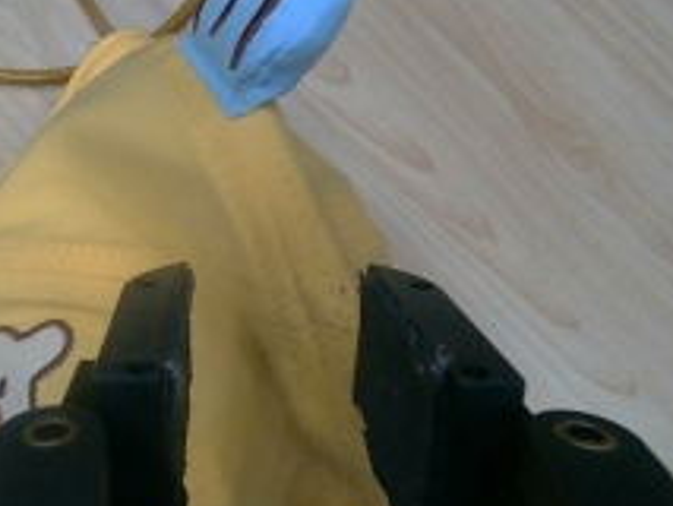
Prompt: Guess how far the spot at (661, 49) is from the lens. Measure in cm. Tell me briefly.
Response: The spot at (661, 49) is at a depth of 35cm.

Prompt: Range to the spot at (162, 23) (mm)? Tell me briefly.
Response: The camera sees the spot at (162, 23) at a depth of 276mm.

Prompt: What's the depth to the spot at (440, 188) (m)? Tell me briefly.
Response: The range from the camera to the spot at (440, 188) is 0.29m.

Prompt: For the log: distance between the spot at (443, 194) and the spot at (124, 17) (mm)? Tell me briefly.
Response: Straight-line distance, the spot at (443, 194) to the spot at (124, 17): 148mm.

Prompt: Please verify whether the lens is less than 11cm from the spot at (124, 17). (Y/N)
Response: N

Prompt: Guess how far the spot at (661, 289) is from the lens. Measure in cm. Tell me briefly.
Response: The distance between the lens and the spot at (661, 289) is 31cm.

